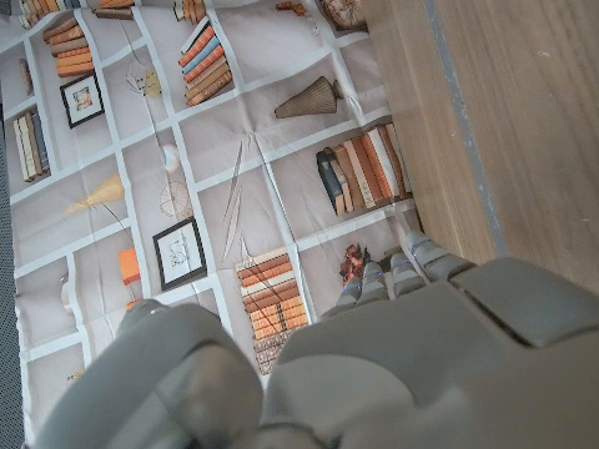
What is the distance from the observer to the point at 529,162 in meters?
0.16

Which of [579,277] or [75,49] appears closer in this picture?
[579,277]

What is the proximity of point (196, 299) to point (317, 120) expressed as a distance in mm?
389

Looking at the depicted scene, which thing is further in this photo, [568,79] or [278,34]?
[278,34]

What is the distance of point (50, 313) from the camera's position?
24.56 inches

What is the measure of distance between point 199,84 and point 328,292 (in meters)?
0.48

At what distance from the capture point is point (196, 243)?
0.56 m

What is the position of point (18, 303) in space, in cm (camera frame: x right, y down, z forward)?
(-59.1, 15.6, 64.9)

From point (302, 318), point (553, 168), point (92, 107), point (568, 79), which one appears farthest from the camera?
point (92, 107)

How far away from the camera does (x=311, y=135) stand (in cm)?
53.7

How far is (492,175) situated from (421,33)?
171 millimetres

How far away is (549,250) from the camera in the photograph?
0.534 feet

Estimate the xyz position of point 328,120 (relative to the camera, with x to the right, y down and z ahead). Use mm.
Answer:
(58, -184, 536)

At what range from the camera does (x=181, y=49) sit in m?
0.64

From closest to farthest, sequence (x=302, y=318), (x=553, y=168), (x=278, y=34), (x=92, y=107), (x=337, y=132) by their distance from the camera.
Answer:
(x=553, y=168) → (x=302, y=318) → (x=337, y=132) → (x=278, y=34) → (x=92, y=107)

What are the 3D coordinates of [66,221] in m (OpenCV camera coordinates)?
(-0.494, -0.005, 0.650)

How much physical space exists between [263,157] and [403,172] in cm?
26.6

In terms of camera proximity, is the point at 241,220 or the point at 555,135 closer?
the point at 555,135

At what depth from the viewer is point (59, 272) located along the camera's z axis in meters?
0.64

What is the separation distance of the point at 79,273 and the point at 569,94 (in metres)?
0.78

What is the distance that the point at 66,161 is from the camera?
675 mm

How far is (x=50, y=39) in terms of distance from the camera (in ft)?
2.45

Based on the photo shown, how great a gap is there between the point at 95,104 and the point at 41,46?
0.23m
